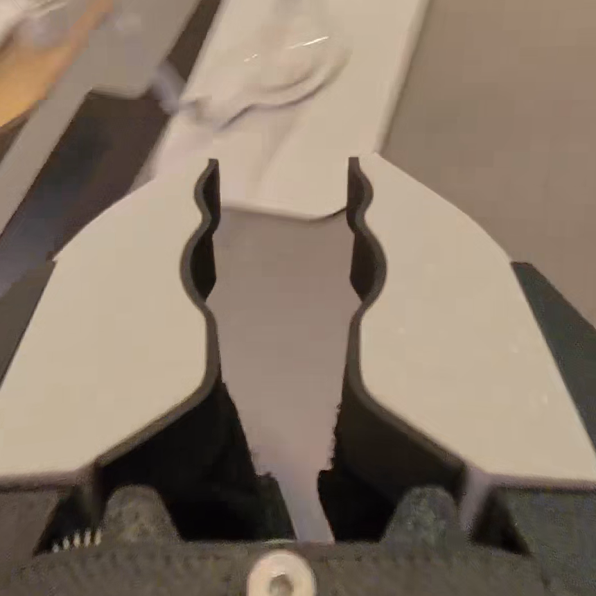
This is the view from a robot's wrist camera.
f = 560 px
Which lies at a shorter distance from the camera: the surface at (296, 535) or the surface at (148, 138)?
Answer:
The surface at (296, 535).
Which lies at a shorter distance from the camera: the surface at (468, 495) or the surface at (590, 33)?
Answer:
The surface at (468, 495).
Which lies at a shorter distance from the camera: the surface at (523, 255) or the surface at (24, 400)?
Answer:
The surface at (24, 400).
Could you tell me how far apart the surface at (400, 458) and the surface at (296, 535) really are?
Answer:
Approx. 8.8in.
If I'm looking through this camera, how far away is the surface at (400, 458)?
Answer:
Approx. 2.9in.
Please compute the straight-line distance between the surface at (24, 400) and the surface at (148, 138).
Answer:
Approx. 14.7in.
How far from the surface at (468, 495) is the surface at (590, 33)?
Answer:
Approx. 11.5in.
